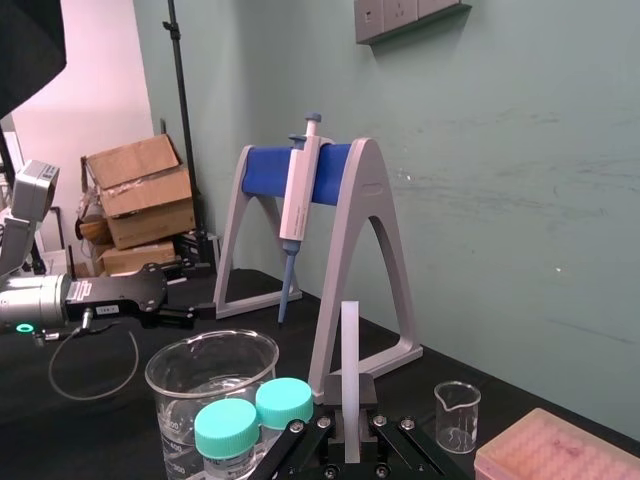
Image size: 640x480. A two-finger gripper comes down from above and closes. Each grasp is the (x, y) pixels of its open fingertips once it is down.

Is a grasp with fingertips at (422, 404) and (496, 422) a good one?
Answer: Yes

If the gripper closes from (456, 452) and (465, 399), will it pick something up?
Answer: Yes

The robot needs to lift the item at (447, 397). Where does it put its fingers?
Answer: [[421, 416], [491, 428]]

